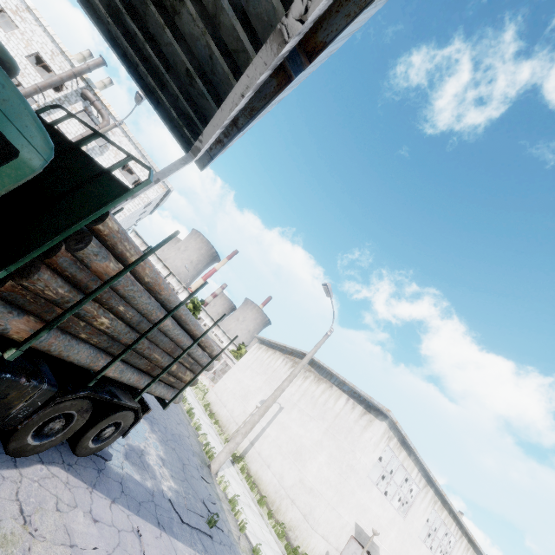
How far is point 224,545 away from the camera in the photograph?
8.23m

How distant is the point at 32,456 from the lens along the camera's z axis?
500 cm

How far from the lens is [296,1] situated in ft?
13.5

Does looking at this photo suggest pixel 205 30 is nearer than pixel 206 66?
Yes

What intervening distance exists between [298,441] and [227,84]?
18.7 meters

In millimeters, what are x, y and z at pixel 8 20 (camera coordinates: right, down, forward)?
(-27245, -26016, 28078)

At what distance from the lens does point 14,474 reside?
4430 mm

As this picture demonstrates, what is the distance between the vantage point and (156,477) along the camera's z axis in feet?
26.5

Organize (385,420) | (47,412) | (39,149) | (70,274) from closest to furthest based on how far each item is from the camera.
(39,149)
(70,274)
(47,412)
(385,420)

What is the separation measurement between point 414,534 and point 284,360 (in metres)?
14.2

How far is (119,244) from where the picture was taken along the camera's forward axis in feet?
12.0

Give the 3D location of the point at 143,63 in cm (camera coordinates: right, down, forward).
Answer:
(-424, -676, 877)

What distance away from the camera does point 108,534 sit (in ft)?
16.5

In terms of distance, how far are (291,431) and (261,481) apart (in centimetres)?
331

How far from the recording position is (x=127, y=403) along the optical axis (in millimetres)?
6141

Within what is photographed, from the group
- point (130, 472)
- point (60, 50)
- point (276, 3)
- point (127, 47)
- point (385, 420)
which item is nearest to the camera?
point (276, 3)

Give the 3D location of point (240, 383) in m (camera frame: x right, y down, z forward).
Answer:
(-3.40, 9.80, 25.59)

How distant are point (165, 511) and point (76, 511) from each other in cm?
302

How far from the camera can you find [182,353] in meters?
6.20

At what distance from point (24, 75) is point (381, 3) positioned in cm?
2913

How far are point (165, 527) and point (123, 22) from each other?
13937mm

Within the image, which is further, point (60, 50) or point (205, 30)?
point (60, 50)

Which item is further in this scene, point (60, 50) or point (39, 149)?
point (60, 50)
